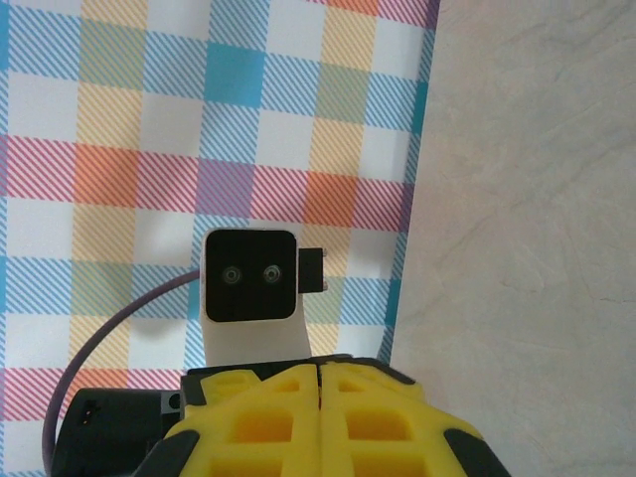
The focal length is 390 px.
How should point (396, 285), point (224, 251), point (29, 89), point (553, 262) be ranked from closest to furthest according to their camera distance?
1. point (224, 251)
2. point (553, 262)
3. point (29, 89)
4. point (396, 285)

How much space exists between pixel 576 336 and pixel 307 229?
16.64 inches

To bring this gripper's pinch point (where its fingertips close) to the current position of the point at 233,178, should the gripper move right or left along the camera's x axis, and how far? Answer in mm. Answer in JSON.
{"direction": "left", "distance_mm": 130}

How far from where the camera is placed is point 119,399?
0.215 meters

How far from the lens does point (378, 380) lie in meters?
0.135

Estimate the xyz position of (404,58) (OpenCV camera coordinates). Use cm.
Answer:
(15.6, -30.9, 66.0)

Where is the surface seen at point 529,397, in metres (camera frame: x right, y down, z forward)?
(0.203, 0.149, 0.364)

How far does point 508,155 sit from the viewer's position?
0.418 m

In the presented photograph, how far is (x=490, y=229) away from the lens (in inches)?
17.23

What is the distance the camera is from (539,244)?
14.46 inches

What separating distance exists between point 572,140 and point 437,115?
25.2cm

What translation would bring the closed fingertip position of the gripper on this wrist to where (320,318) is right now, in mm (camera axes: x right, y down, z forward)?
(11, 104, 597)

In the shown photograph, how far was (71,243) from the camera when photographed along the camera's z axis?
586 millimetres

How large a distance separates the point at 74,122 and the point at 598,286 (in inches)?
26.16

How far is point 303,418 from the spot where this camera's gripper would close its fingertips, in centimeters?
2.6

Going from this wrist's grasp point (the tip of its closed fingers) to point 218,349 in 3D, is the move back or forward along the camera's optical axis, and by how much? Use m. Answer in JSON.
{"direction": "forward", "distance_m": 0.084}

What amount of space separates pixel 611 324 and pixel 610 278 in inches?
1.36

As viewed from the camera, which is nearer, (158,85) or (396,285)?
(158,85)

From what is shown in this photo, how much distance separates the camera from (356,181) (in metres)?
0.669

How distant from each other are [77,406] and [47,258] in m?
0.470

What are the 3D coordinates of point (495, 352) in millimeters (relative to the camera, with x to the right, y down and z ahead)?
(194, 120, 413)

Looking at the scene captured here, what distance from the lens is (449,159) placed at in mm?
529

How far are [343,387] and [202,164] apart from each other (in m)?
0.581

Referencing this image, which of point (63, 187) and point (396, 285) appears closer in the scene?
point (63, 187)

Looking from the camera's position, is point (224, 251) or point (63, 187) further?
point (63, 187)

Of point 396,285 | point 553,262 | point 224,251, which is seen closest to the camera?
point 224,251

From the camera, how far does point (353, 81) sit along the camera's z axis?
0.646 meters
